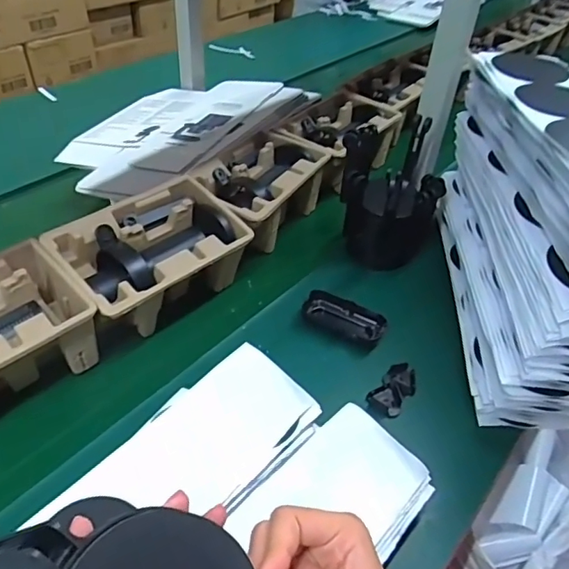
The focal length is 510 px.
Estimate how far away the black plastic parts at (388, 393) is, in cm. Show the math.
Endpoints: (413, 369), (376, 412)
Actual size ≈ 6.8 cm
Size in pixels = √((413 − 376)² + (412 − 369)²) = 57 px
Distance = focal length × actual size ÷ size in pixels = 510 × 6.8 ÷ 57 = 60.8 cm
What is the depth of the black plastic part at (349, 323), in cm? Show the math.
Endpoints: (305, 301), (382, 335)
Actual size ≈ 11.3 cm
Size in pixels = √((382 − 305)² + (335 − 301)²) = 84 px
Distance = focal length × actual size ÷ size in pixels = 510 × 11.3 ÷ 84 = 68.6 cm
